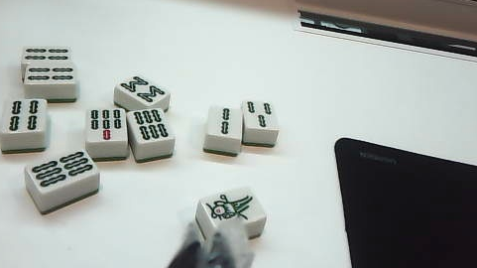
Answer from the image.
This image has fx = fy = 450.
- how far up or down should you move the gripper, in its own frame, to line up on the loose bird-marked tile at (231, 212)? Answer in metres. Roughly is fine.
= down: 0.17
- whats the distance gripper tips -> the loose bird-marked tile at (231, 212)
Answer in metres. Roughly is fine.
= 0.24
